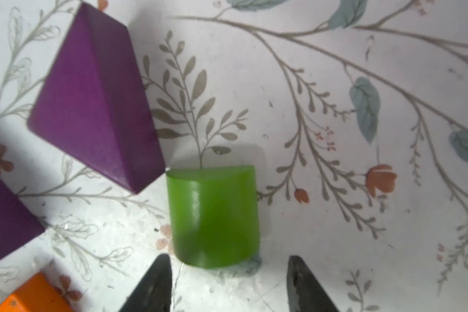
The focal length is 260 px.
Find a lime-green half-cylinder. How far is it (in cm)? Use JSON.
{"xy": [212, 195], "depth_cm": 9.0}
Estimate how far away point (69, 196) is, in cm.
11.4
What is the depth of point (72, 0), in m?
0.11
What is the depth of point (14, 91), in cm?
11.3
